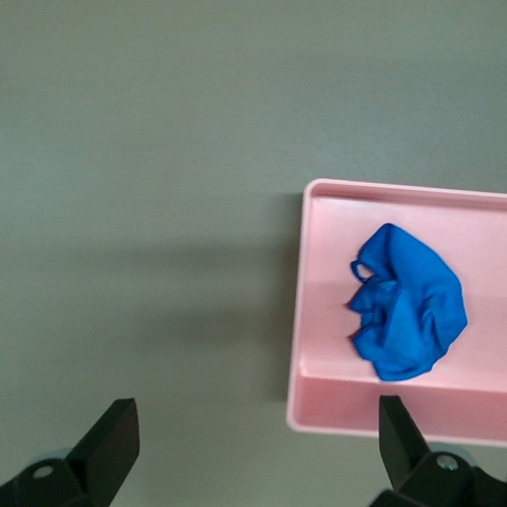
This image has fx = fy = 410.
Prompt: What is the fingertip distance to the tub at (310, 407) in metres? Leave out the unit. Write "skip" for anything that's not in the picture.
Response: 0.293

